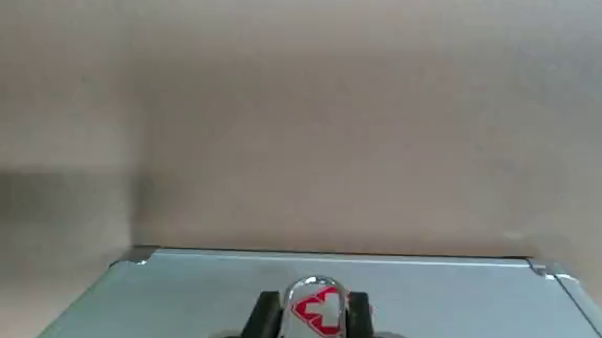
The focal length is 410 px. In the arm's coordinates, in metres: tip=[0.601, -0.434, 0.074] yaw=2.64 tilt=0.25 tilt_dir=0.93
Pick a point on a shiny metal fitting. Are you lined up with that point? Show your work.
Shiny metal fitting: pixel (318, 312)
Going straight down, the gripper lands at: (315, 314)
Gap right in the image ≈ -0.001 m
Gap up in the image ≈ -0.009 m
Image right, in the arm's axes = (cos(yaw), sin(yaw)) = (cos(2.64), sin(2.64)) = (-0.877, 0.481)
Image up, in the arm's axes = (-sin(yaw), cos(yaw)) = (-0.481, -0.877)
Move = gap right × image right + gap up × image up = -0.001 × (-0.877, 0.481) + (-0.009) × (-0.481, -0.877) = (0.005, 0.007) m
Target = tip + move = (0.601, -0.434) + (0.005, 0.007) = (0.606, -0.427) m
Length of the move = √(0.005² + 0.007²) = 0.009 m
Lined up (within 0.02 m)? 0.009 < 0.02, so yes
